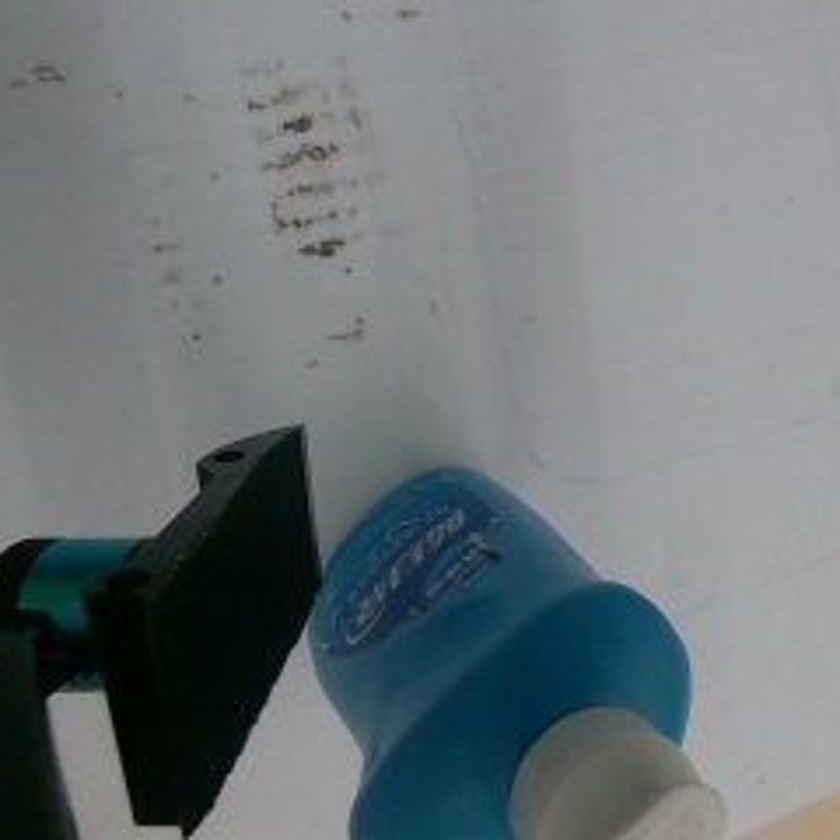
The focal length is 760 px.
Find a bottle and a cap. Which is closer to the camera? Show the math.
Bottle: pixel (505, 666), depth ≈ 14.9 cm
Cap: pixel (607, 785), depth ≈ 12.4 cm
Comparison: 12.4 < 14.9
Closer to the camera: cap
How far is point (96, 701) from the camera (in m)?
0.28
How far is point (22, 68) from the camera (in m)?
0.25
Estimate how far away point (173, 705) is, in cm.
6.6
